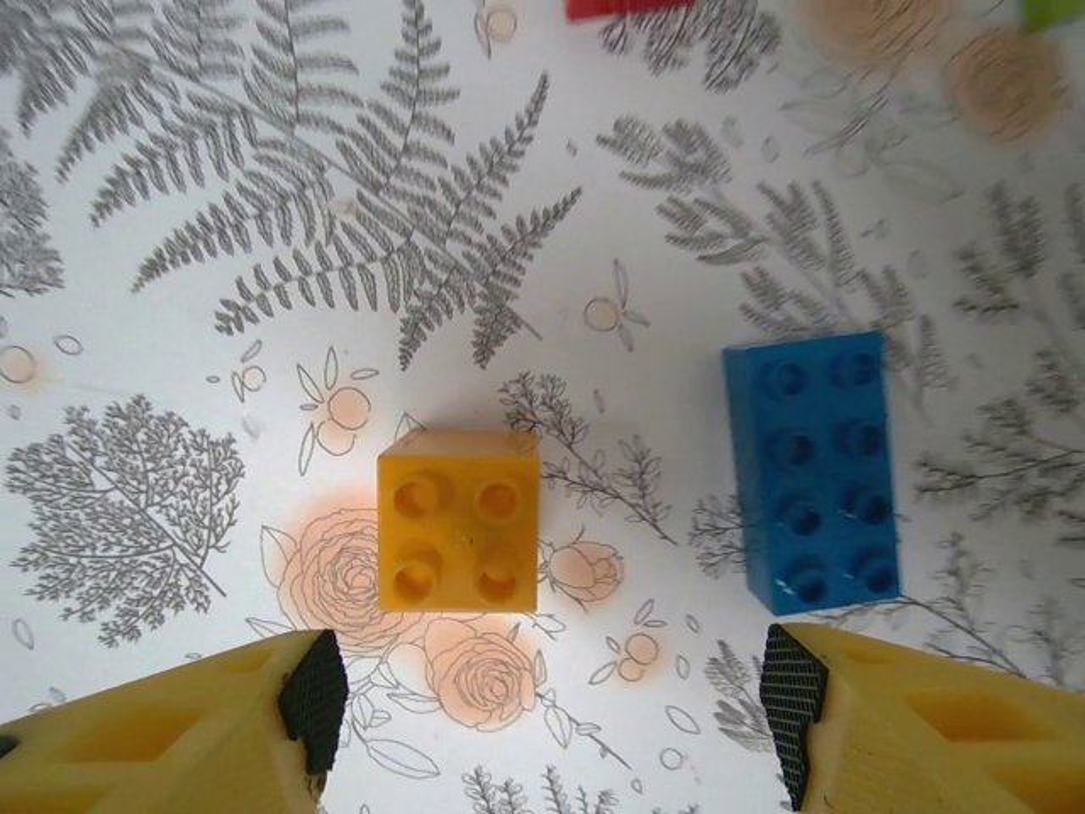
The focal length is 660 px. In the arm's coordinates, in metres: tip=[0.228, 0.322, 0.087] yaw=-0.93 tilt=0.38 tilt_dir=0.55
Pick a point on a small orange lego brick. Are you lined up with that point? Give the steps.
Small orange lego brick: pixel (458, 490)
Spot straight below the gripper: (546, 577)
Error right in the image ~ -0.017 m
Error up in the image ~ 0.018 m
Image right, in the arm's axes = (cos(yaw), sin(yaw)) = (cos(-0.93), sin(-0.93)) = (0.598, -0.802)
Image up, in the arm's axes = (-sin(yaw), cos(yaw)) = (0.802, 0.598)
Move = error right * image right + error up * image up = -0.017 * (0.598, -0.802) + 0.018 * (0.802, 0.598) = (0.004, 0.024) m
Target = tip + move = (0.228, 0.322) + (0.004, 0.024) = (0.232, 0.346) m
Distance to move = sqrt(0.004**2 + 0.024**2) = 0.024 m
Lined up (within 0.02 m)? 0.024 >= 0.02, so no
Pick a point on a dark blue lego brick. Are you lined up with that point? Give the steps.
Dark blue lego brick: pixel (807, 399)
Spot straight below the gripper: (546, 577)
Error right in the image ~ 0.060 m
Error up in the image ~ 0.032 m
Image right, in the arm's axes = (cos(yaw), sin(yaw)) = (cos(-0.93), sin(-0.93)) = (0.598, -0.802)
Image up, in the arm's axes = (-sin(yaw), cos(yaw)) = (0.802, 0.598)
Move = error right * image right + error up * image up = 0.060 * (0.598, -0.802) + 0.032 * (0.802, 0.598) = (0.062, -0.029) m
Target = tip + move = (0.228, 0.322) + (0.062, -0.029) = (0.290, 0.293) m
Distance to move = sqrt(0.062**2 + (-0.029)**2) = 0.068 m
Lined up (within 0.02 m)? 0.068 >= 0.02, so no
